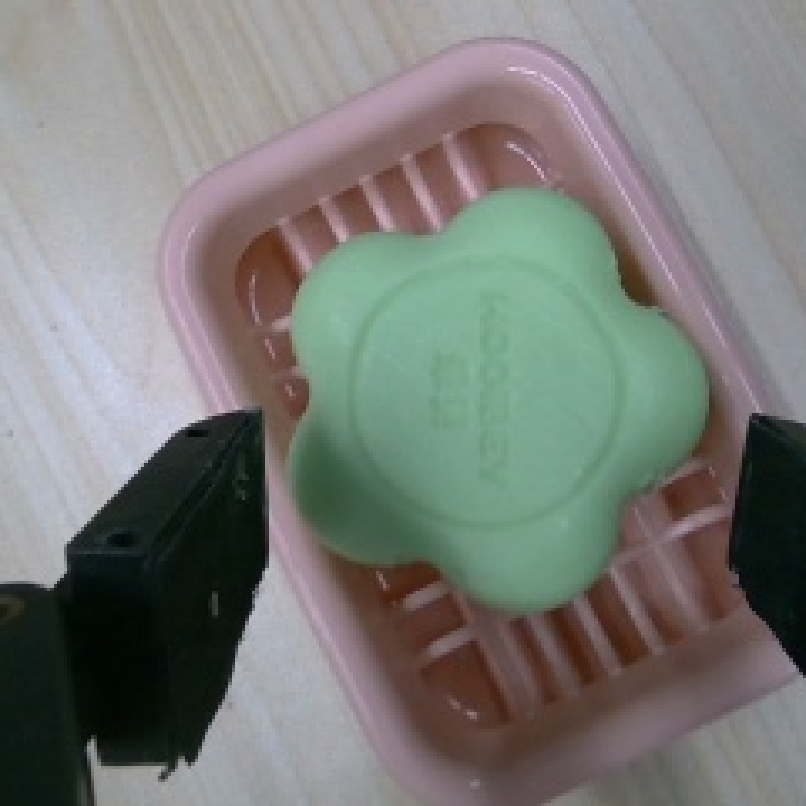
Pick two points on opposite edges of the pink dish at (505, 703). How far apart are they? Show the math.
True size ≈ 12.0 cm
Opposite edges: (339, 110), (657, 747)
Apparent size = √((657 - 339)² + (747 - 110)²) = 712 px
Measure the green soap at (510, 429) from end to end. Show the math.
True size ≈ 6.0 cm
Opposite edges: (332, 251), (617, 536)
Apparent size = √((617 - 332)² + (536 - 251)²) = 403 px
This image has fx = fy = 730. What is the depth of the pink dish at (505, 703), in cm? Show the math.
Distance from the camera = focal length · true size / apparent size = 730 · 12.0 / 712 = 12.3 cm
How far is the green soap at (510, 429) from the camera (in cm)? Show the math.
Distance from the camera = focal length · true size / apparent size = 730 · 6.0 / 403 = 10.9 cm
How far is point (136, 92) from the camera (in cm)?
16.6
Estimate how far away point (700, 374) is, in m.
0.109
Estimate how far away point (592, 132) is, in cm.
12.5
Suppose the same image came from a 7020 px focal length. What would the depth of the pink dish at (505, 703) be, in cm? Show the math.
Distance from the camera = focal length · true size / apparent size = 7020 · 12.0 / 712 = 118.3 cm
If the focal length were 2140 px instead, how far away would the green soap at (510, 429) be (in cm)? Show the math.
Distance from the camera = focal length · true size / apparent size = 2140 · 6.0 / 403 = 31.9 cm
